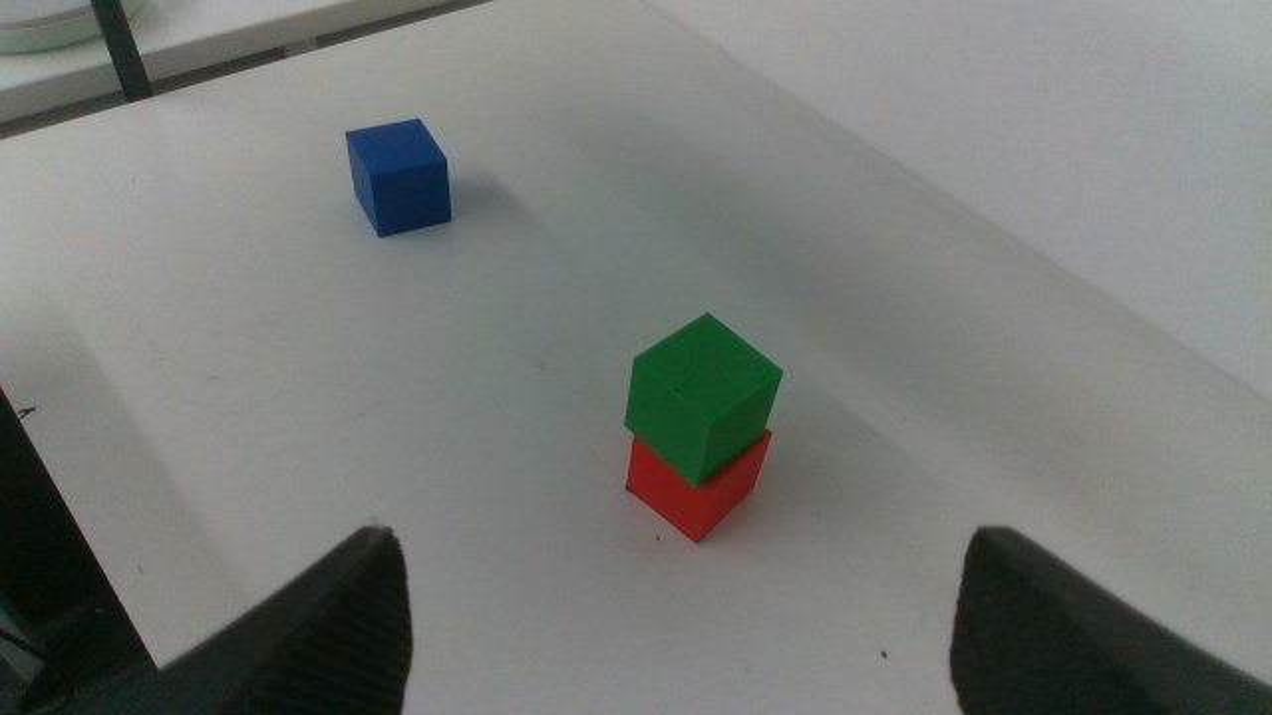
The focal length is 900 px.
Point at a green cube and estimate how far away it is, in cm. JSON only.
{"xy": [704, 378], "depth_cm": 39.7}
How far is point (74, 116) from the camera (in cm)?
68.3
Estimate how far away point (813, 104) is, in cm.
74.4
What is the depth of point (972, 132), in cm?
64.2
